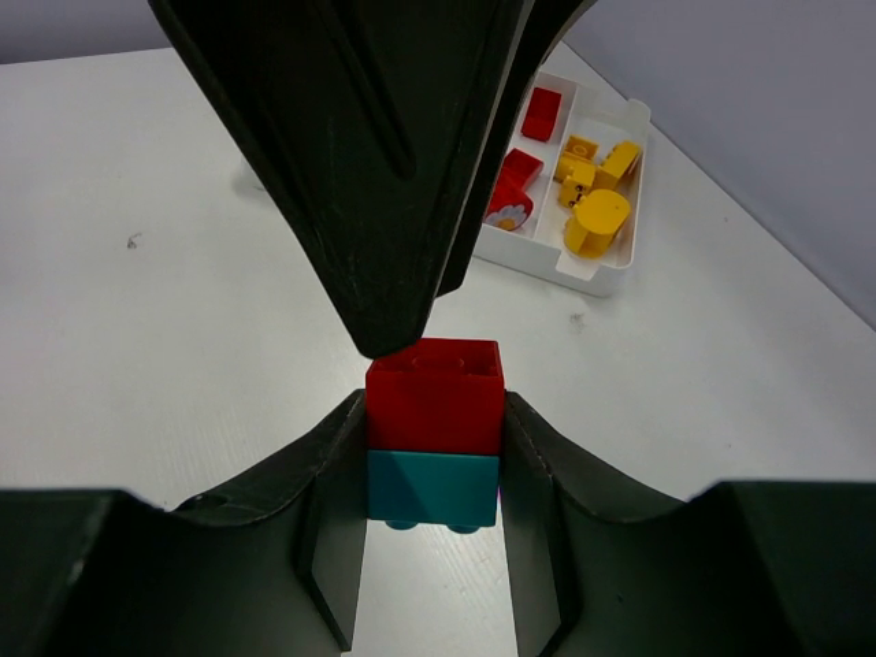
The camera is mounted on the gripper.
The teal brick located at [415, 486] is the goal: which vertical direction on screen gets the shallow white plastic tray located at [534, 249] there? down
The shallow white plastic tray located at [534, 249] is the target. Does the teal brick located at [415, 486] need to go farther from the camera or closer to it to reach it? Answer with one word. farther
Vertically in the image, from the shallow white plastic tray located at [534, 249] to the red lego located at [435, 393]: up or down? down
If the robot picked up the shallow white plastic tray located at [534, 249] and carried it to the red lego located at [435, 393], would that object end up farther from the camera or closer to it than where it started? closer
With the gripper camera view in mind, would the red lego located at [435, 393] be narrower than 20 millimetres? no
